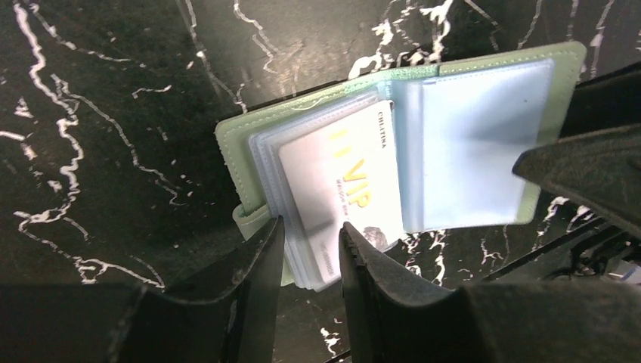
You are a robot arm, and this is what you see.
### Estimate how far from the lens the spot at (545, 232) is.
The camera is 10.9 inches from the spot at (545, 232).

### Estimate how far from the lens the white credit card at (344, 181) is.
The camera is 6.0 inches from the white credit card at (344, 181).

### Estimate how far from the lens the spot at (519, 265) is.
The camera is 11.5 inches from the spot at (519, 265).

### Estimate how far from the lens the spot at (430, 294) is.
The camera is 2.6 inches from the spot at (430, 294).

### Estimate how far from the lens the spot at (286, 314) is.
The camera is 8.2 inches from the spot at (286, 314).

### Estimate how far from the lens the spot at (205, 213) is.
The camera is 6.0 inches from the spot at (205, 213).

